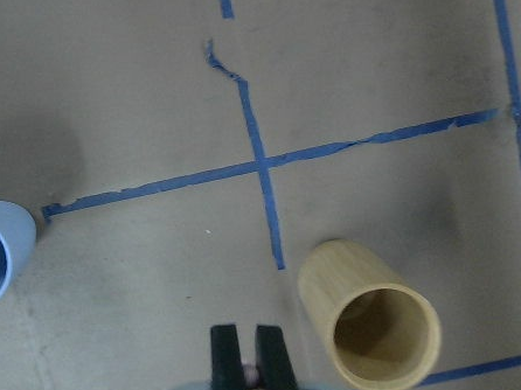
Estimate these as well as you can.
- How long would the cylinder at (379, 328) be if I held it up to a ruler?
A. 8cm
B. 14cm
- B
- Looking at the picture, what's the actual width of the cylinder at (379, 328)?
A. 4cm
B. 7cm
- B
